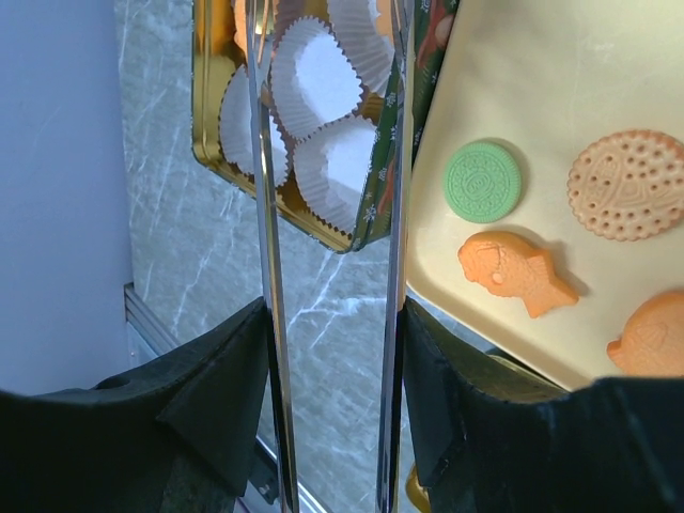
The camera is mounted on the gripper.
To get to the orange fish cookie at column 499, row 261, must the pale orange cookie at column 625, row 184 move right or left in the picture?
left

In the image, does the pale orange cookie at column 625, row 184 appear up or down from the orange fish cookie at column 499, row 261?
up

Tell me if the yellow tray at column 542, row 77 is up or down from the orange fish cookie at column 499, row 261 in this photo.
up

